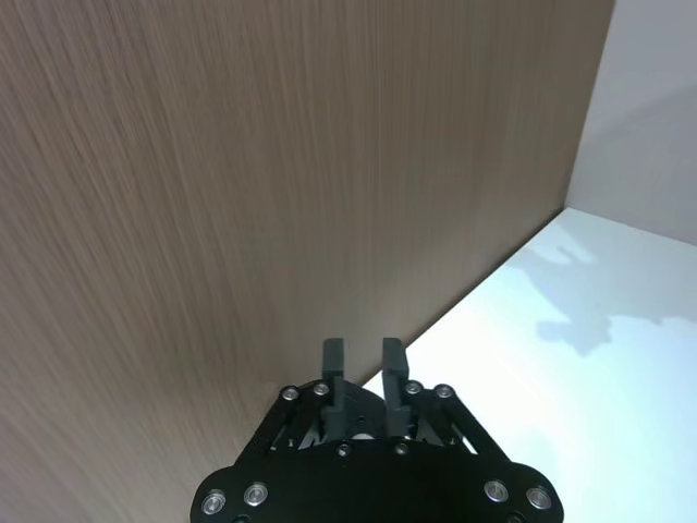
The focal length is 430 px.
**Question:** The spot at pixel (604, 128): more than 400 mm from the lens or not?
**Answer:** Yes

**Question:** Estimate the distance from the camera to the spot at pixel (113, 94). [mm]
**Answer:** 176 mm

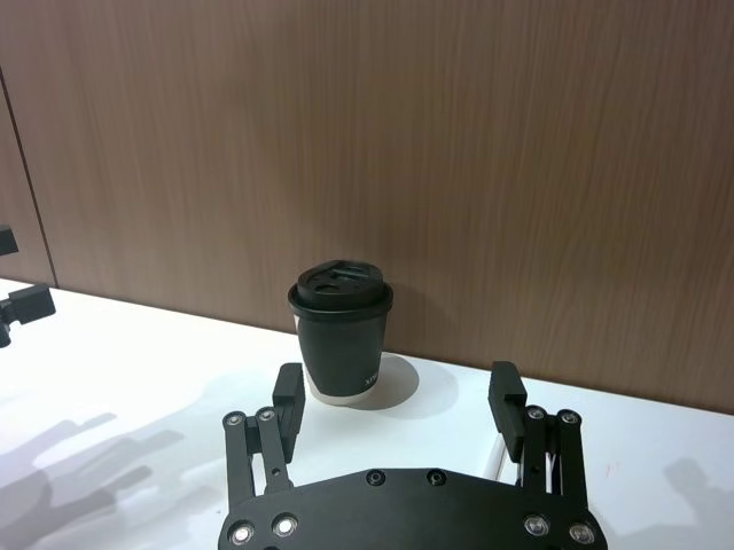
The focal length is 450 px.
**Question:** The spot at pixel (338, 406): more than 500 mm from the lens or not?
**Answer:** No

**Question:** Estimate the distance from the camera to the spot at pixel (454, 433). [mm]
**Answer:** 364 mm

